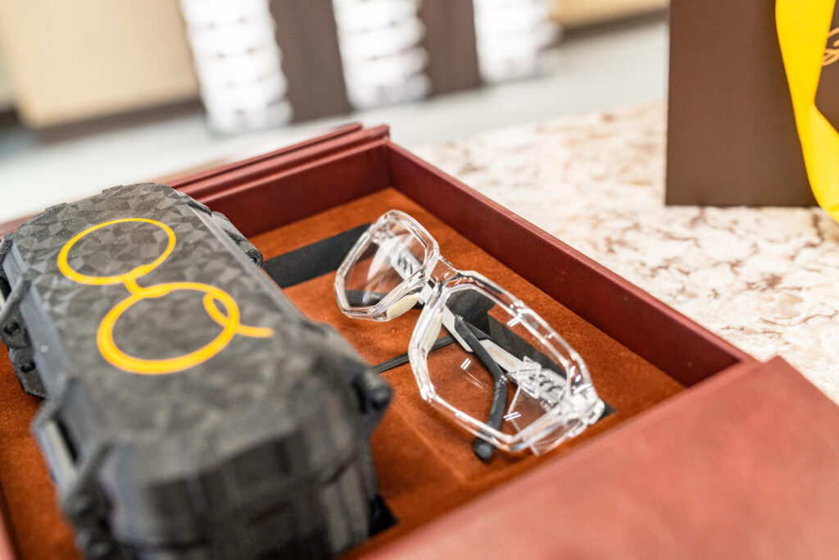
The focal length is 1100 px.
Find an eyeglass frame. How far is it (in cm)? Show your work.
Location: (426, 330)
Endpoints: (358, 240), (580, 431)
Span in the image = sqrt((580 - 358)^2 + (431 - 240)^2) = 293 px
True span ≈ 11.1 cm
Depth = focal length * true span / span in the image = 1100 * 11.1 / 293 = 41.7 cm
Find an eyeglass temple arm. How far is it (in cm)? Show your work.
Location: (496, 382)
Endpoints: (458, 315), (492, 456)
Span in the image = sqrt((492 - 458)^2 + (456 - 315)^2) = 145 px
True span ≈ 5.4 cm
Depth = focal length * true span / span in the image = 1100 * 5.4 / 145 = 41.0 cm
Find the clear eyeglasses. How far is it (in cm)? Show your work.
Location: (476, 346)
Endpoints: (357, 240), (577, 434)
Span in the image = sqrt((577 - 357)^2 + (434 - 240)^2) = 293 px
True span ≈ 11.0 cm
Depth = focal length * true span / span in the image = 1100 * 11.0 / 293 = 41.3 cm
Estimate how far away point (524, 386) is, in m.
0.402
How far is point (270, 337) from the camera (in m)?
0.332
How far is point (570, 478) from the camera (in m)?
0.323
